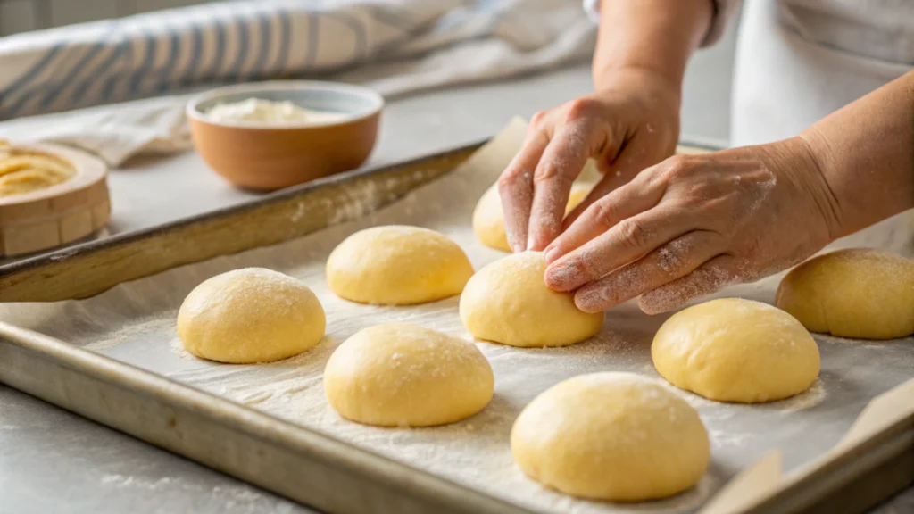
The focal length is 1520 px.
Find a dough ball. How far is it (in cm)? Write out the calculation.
Position in the image: (611, 438)
Opposite edges: (511, 431), (709, 445)
Apparent size = sqrt((709 - 511)^2 + (445 - 431)^2) = 198 px
Real size: about 8.4 cm
Distance = focal length * real size / apparent size = 1520 * 8.4 / 198 = 64.5 cm
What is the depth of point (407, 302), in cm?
84.5
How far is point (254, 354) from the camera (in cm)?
76.1
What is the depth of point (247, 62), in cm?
126.0
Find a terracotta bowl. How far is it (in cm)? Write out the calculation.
Position in the image: (286, 141)
Opposite edges: (195, 143), (378, 122)
Apparent size = sqrt((378 - 195)^2 + (143 - 122)^2) = 184 px
Real size: about 12.2 cm
Distance = focal length * real size / apparent size = 1520 * 12.2 / 184 = 100.8 cm
